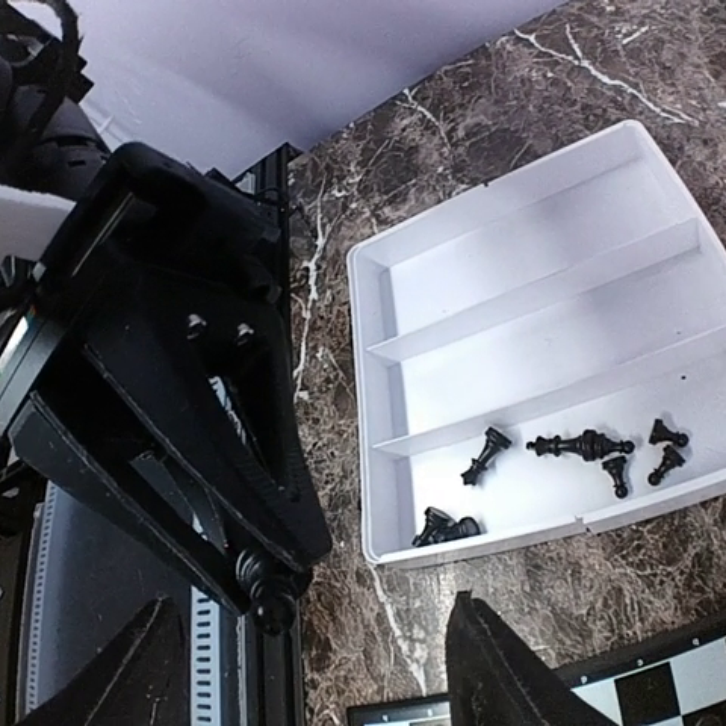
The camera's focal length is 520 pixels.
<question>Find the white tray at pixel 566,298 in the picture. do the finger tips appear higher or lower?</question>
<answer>lower</answer>
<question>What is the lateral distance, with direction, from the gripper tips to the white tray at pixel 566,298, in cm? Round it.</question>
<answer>18 to the right</answer>
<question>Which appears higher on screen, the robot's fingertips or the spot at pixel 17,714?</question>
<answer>the robot's fingertips</answer>
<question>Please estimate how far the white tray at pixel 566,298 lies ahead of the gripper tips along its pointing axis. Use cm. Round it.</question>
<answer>26</answer>
